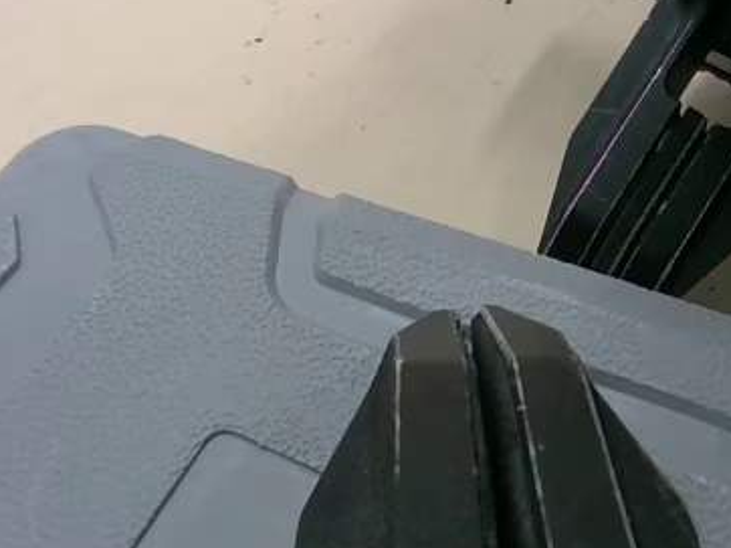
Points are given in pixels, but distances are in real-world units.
Point x=457, y=51 and point x=261, y=21 are 0.050 metres apart.
Depth-wise, of point x=261, y=21 and point x=79, y=415, the nearer is point x=79, y=415.
Looking at point x=182, y=417 and point x=542, y=9, the one further back is point x=542, y=9.
